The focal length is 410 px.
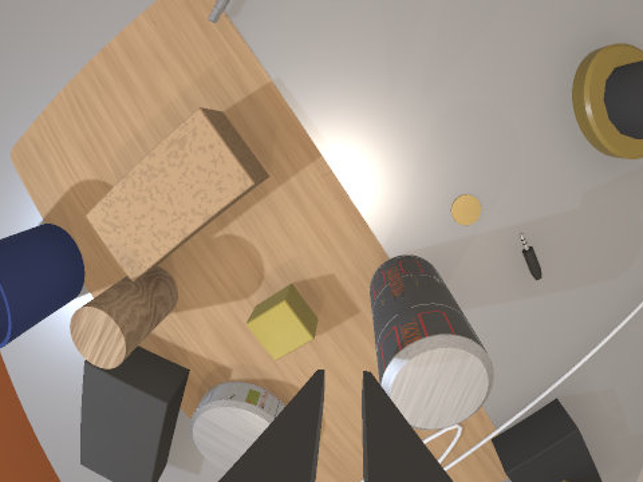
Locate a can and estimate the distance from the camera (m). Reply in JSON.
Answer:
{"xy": [426, 346], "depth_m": 0.166}

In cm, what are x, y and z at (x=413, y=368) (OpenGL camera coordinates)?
(3.9, -5.5, -16.7)

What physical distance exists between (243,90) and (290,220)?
0.324 feet

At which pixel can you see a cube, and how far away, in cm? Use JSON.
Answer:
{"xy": [283, 322], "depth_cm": 27.5}

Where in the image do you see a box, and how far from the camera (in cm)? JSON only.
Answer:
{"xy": [176, 192], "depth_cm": 24.5}

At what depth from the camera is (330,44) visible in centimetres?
26.2

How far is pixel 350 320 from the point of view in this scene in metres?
0.309

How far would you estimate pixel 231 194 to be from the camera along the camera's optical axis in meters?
0.243

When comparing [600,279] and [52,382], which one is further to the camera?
[52,382]

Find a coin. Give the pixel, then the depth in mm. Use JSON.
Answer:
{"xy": [466, 209], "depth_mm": 281}

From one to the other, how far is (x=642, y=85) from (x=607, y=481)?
0.434 metres

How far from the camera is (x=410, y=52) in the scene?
25.9 cm

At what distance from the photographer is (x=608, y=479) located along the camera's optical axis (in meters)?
0.342

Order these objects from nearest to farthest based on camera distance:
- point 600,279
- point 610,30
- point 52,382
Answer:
point 610,30, point 600,279, point 52,382

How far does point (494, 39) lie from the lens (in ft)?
0.824

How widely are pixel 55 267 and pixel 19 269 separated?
0.039 m

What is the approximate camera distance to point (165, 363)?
323mm

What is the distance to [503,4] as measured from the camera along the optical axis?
0.244 metres

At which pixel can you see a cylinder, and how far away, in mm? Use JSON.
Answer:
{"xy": [122, 317], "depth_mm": 233}

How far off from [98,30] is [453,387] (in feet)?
1.142

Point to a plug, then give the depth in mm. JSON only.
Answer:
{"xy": [531, 259], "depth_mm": 279}

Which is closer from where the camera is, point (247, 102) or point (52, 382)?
point (247, 102)

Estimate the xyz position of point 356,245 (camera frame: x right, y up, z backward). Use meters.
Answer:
(0.025, -0.003, -0.294)
